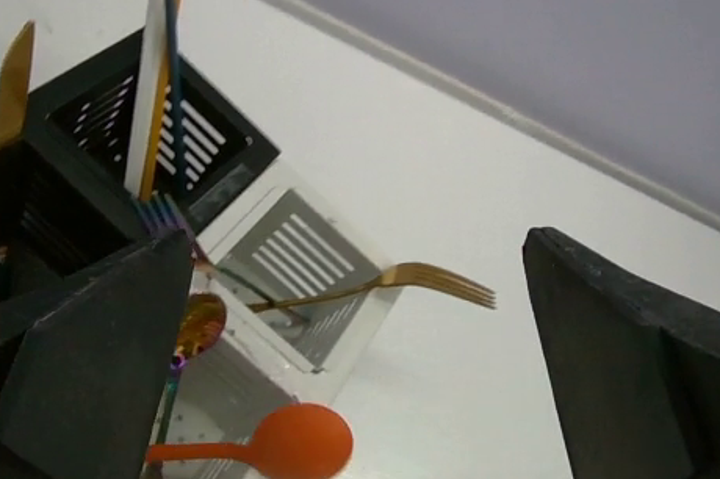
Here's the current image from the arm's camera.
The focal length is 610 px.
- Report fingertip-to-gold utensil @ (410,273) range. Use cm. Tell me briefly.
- Distance from the fingertips to the gold utensil @ (410,273): 20.0 centimetres.
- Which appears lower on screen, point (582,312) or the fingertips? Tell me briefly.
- In the photo, point (582,312) appears lower than the fingertips.
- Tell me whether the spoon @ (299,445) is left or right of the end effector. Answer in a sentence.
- To grasp the spoon @ (299,445), the jaws have to slide left.
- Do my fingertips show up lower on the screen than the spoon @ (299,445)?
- No.
